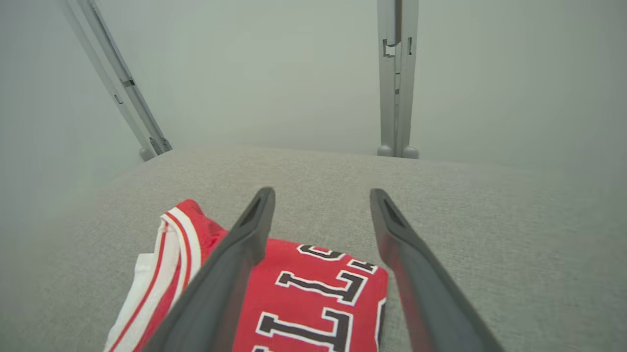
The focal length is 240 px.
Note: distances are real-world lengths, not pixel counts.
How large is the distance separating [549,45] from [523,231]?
414 mm

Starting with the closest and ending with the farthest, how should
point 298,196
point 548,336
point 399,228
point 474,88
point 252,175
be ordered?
1. point 399,228
2. point 548,336
3. point 298,196
4. point 252,175
5. point 474,88

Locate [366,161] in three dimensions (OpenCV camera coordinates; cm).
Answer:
(8.4, -2.2, 38.5)

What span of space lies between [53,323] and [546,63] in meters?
0.828

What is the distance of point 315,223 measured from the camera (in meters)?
0.280

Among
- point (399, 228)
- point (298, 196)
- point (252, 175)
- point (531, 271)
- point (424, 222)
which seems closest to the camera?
point (399, 228)

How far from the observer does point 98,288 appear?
26.7 centimetres

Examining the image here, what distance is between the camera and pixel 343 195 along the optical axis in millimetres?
313

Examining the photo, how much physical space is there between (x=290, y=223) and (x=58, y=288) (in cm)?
29.9

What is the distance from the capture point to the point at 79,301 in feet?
0.851

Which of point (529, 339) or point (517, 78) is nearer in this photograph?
point (529, 339)

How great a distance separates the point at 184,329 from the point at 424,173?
0.335 m

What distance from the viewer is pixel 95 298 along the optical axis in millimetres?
258

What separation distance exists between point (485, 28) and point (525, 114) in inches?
7.73

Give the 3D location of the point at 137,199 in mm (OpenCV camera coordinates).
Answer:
(-306, 43, 415)

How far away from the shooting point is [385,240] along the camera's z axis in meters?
0.085

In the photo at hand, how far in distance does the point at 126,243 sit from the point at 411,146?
624 millimetres

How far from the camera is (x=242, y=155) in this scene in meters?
0.480

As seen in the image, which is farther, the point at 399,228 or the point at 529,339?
the point at 529,339

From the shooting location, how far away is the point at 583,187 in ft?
0.880

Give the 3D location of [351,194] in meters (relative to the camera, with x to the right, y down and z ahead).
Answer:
(0.049, 0.025, 0.314)

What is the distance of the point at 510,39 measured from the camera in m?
0.438

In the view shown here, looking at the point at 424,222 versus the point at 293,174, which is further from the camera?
the point at 293,174
